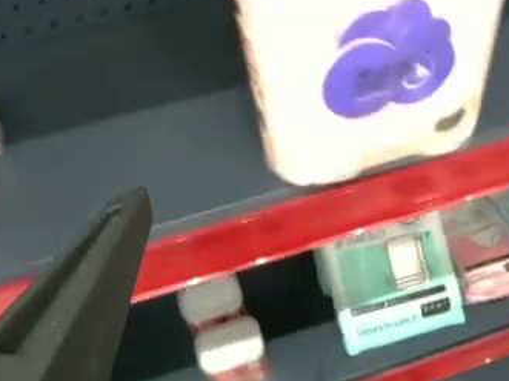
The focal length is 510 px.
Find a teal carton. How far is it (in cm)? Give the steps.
Pixel: (389, 283)
Opposite edges: (333, 300), (451, 265)
Apparent size = √((451 − 333)² + (300 − 265)²) = 123 px
True size ≈ 17.1 cm
Distance = focal length × true size / apparent size = 510 × 17.1 / 123 = 70.9 cm
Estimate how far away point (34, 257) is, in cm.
33.1
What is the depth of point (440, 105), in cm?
32.9
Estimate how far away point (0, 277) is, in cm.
32.4
